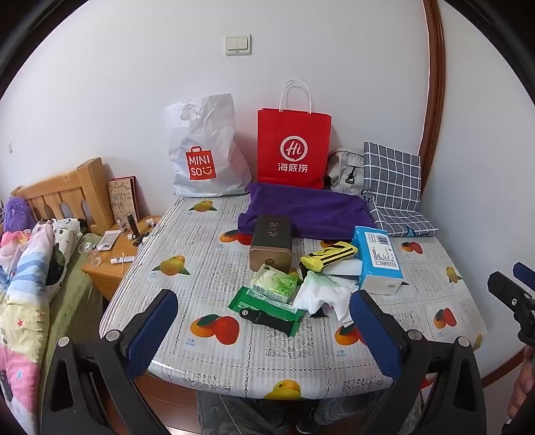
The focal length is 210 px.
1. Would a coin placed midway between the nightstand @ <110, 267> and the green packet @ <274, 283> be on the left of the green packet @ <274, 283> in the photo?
yes
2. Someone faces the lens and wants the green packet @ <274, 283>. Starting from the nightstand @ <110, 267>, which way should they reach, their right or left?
left
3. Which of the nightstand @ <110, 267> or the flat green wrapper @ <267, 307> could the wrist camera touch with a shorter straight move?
the flat green wrapper
